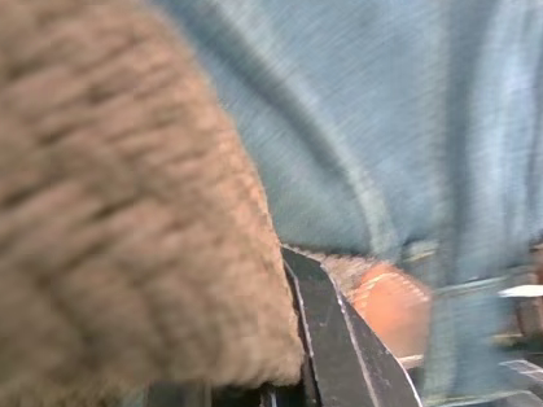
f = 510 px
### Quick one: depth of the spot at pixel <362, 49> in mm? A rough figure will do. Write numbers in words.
one hundred forty-eight millimetres

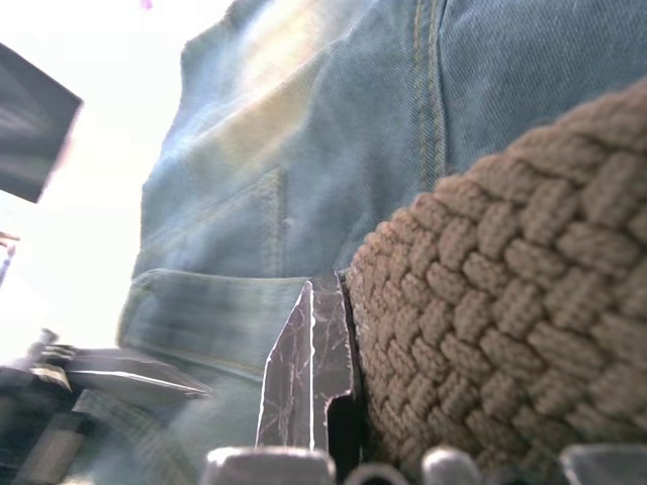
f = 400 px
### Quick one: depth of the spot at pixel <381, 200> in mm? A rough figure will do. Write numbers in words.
one hundred twenty-eight millimetres

